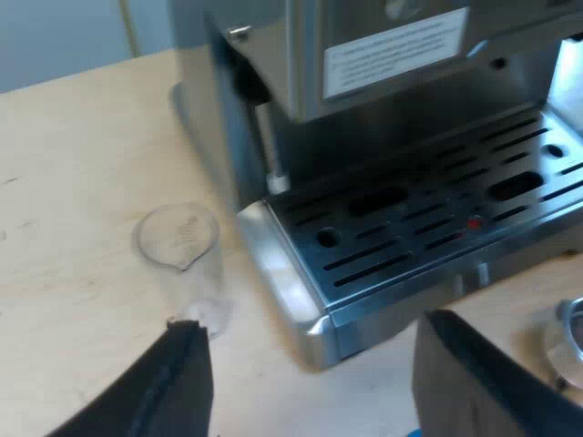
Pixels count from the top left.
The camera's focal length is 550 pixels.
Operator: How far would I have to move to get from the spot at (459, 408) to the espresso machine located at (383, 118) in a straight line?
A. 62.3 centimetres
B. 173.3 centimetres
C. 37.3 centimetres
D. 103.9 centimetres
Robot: C
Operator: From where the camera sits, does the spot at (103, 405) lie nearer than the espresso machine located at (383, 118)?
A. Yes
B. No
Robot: A
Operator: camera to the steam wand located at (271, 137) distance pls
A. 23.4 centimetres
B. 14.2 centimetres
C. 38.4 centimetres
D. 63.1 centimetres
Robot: C
